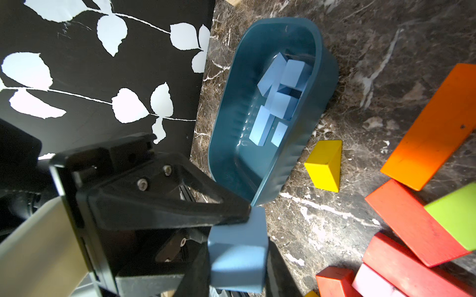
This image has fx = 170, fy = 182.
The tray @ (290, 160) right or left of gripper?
right
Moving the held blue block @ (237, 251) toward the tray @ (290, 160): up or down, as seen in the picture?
up
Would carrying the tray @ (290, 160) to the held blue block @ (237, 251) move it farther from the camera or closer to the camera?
closer
